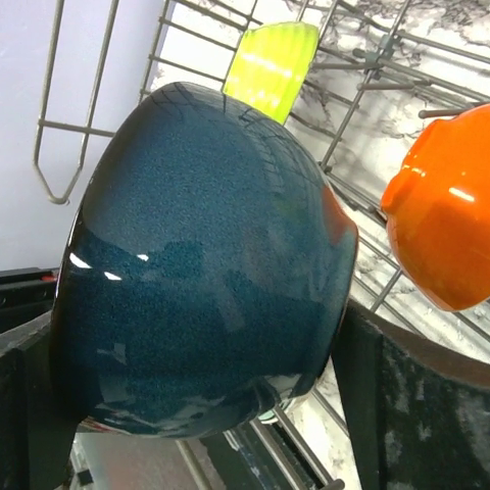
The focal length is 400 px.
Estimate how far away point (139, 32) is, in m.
0.64
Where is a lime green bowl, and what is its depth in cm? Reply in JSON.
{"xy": [275, 53], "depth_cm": 30.5}
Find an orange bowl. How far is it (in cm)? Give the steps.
Location: (468, 201)
Opposite edges: (467, 112), (467, 307)
Span in the image = 307 − 112 = 195 px
True span ≈ 9.5 cm
Depth = focal length × true span ÷ span in the image = 400 × 9.5 ÷ 195 = 19.5 cm
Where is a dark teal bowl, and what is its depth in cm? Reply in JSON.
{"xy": [207, 270], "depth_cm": 9.1}
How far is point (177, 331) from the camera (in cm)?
9.1
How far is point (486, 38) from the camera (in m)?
0.28
